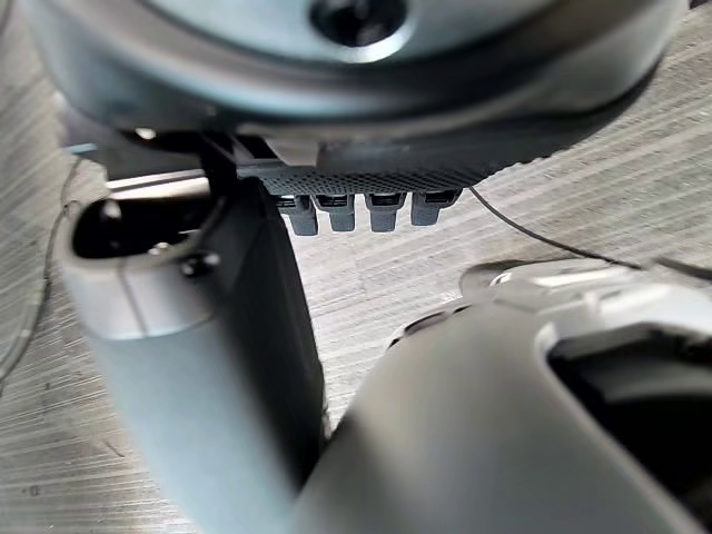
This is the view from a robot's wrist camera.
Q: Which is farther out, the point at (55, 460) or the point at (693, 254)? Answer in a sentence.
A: That's the point at (55, 460).
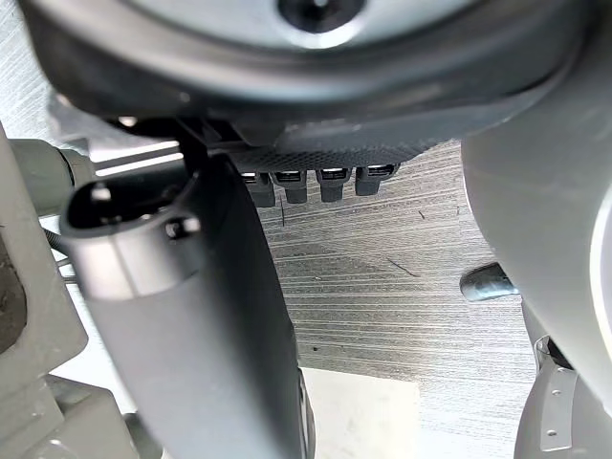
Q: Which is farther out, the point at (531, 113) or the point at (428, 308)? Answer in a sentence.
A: That's the point at (428, 308).
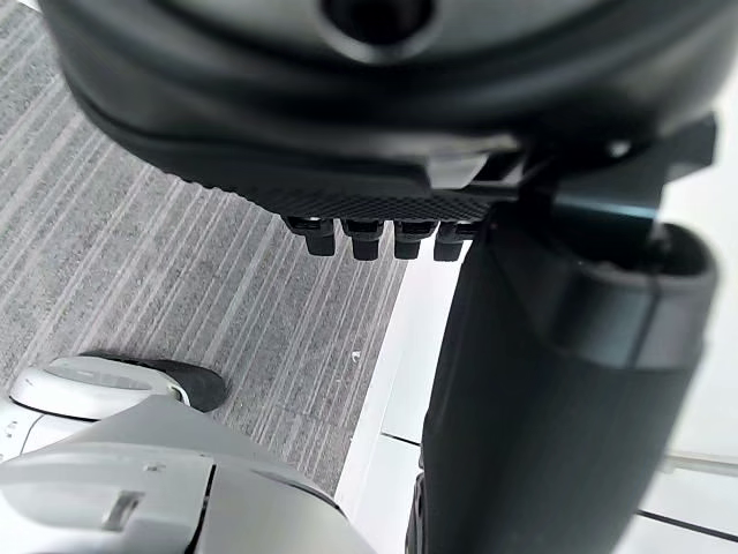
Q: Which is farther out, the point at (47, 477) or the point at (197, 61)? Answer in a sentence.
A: That's the point at (47, 477).
